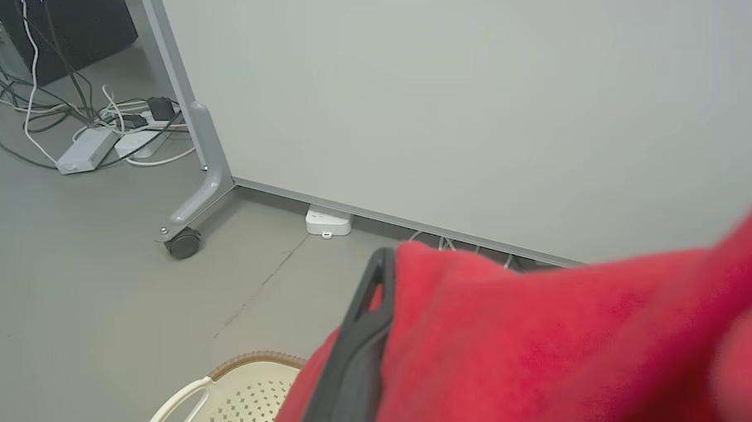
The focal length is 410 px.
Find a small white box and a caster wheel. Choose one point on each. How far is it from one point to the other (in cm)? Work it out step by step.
Small white box: pixel (328, 223), depth: about 82.9 cm
Caster wheel: pixel (185, 244), depth: about 78.2 cm
Offset in the image plane: about 27.4 cm
Depth offset = 82.9 - 78.2 = 4.7 cm
Total distance = sqrt(offset in the image plane^2 + depth offset^2) = sqrt(27.4^2 + 4.7^2) = 27.8 cm
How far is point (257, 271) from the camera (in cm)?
76.8
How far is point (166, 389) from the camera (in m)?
0.599
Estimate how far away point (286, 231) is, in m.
0.853
